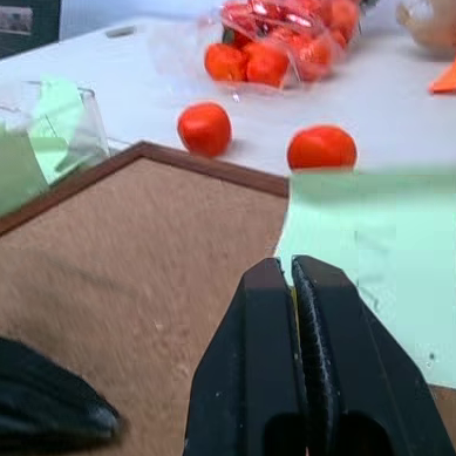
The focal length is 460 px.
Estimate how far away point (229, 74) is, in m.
0.446
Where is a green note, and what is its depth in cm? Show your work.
Location: (60, 110)
Endpoints: (31, 127), (74, 132)
Size in pixels = √((74 - 31)² + (132 - 127)²) = 43 px
Real size ≈ 2.9 cm
Depth = focal length × real size / size in pixels = 460 × 2.9 / 43 = 31.0 cm
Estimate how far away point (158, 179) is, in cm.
29.6
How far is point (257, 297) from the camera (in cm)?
7.7
